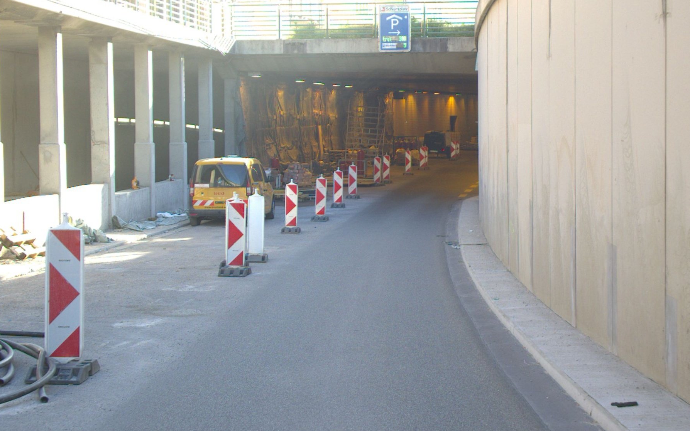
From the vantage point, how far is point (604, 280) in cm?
1220

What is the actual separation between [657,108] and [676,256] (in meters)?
1.24

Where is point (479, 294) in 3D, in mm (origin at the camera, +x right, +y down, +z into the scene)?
(1884, 1101, 18523)

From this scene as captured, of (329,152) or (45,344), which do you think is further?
(329,152)

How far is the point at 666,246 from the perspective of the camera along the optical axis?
9.47 meters

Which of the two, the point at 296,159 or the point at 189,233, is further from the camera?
the point at 296,159

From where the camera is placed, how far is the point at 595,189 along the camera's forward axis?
12.7 meters

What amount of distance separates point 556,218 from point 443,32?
107 feet

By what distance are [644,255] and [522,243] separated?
10777 millimetres

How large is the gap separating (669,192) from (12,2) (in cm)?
1602

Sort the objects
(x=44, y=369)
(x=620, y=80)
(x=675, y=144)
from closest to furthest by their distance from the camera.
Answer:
1. (x=675, y=144)
2. (x=44, y=369)
3. (x=620, y=80)

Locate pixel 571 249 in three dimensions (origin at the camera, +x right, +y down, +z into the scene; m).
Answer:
(2.46, 0.37, 14.34)

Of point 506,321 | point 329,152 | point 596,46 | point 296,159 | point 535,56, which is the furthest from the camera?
point 329,152

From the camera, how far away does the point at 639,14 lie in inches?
407

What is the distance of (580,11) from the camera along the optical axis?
13423 millimetres

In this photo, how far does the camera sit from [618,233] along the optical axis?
11485 mm

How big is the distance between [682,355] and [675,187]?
3.77ft

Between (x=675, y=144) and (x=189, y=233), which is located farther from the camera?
(x=189, y=233)

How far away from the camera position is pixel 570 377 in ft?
33.9

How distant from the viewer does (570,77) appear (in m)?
14.3

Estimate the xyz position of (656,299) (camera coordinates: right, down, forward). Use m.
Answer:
(2.32, 0.62, 9.86)

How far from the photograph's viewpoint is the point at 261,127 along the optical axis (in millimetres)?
49938

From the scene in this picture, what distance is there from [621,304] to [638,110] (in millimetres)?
1845
